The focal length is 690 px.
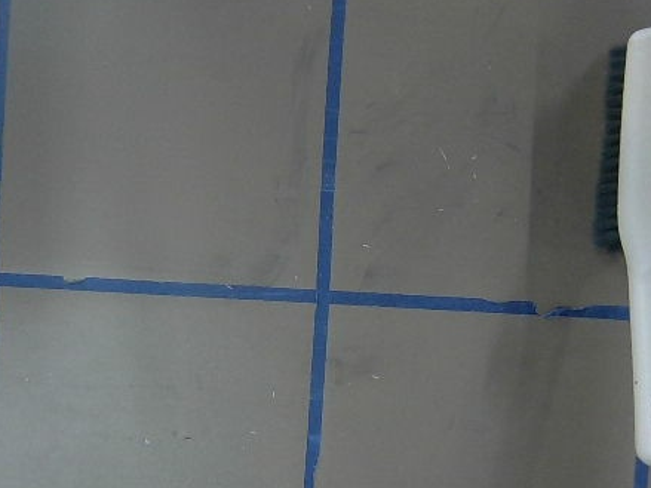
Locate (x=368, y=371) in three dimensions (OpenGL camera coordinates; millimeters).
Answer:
(31, -92, -495)

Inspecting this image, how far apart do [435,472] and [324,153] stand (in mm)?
244

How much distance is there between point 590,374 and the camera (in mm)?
501

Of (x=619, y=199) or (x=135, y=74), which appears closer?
(x=619, y=199)

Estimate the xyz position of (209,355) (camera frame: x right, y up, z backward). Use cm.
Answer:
(-8.4, -8.1, -49.2)

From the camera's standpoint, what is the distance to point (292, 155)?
499mm

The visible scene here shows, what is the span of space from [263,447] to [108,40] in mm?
314

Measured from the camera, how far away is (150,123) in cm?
49.5

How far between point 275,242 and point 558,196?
0.20 metres

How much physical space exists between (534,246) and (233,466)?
0.880 feet

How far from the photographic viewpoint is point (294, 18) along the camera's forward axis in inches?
19.75

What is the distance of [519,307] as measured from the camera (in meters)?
0.50

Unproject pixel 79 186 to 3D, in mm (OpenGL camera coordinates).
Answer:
(-178, 42, -492)

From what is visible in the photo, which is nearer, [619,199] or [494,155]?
[619,199]

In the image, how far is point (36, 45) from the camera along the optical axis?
494mm

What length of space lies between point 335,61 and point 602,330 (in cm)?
27.0

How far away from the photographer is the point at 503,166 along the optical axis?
1.652 ft

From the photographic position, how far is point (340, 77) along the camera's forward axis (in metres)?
0.50

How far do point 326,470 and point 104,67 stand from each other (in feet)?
1.09

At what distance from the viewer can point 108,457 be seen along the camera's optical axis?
48.6cm
